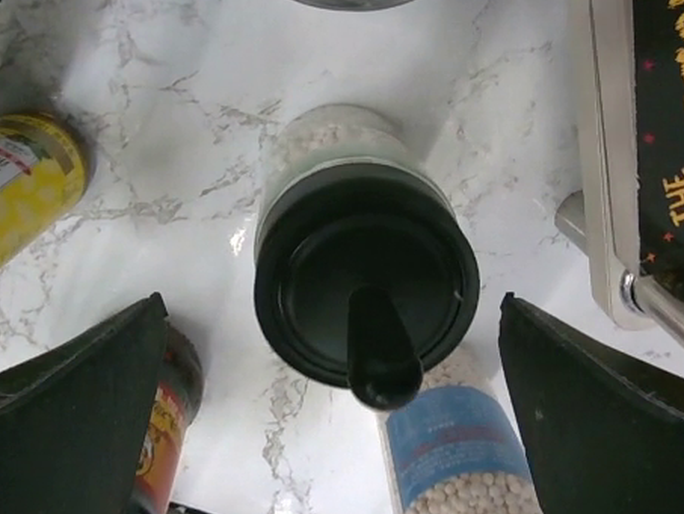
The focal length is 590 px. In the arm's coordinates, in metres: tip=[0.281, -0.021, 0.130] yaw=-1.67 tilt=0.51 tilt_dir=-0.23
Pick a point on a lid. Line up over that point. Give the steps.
Lid: at (366, 283)
Spot straight below the gripper: (330, 315)
Error right in the picture ≈ 0.010 m
Error up in the picture ≈ 0.005 m
Picture right, in the arm's axes = (cos(yaw), sin(yaw)) = (cos(-1.67), sin(-1.67)) = (-0.099, -0.995)
Picture up, in the arm's axes = (-sin(yaw), cos(yaw)) = (0.995, -0.099)
Move = error right × picture right + error up × picture up = 0.010 × (-0.099, -0.995) + 0.005 × (0.995, -0.099) = (0.004, -0.010) m
New position = tip + move = (0.281, -0.021) + (0.004, -0.010) = (0.285, -0.031) m
Length of the move = √(0.004² + (-0.010)²) = 0.011 m
Lined up to begin with (within 0.02 m)? 0.011 < 0.02, so yes
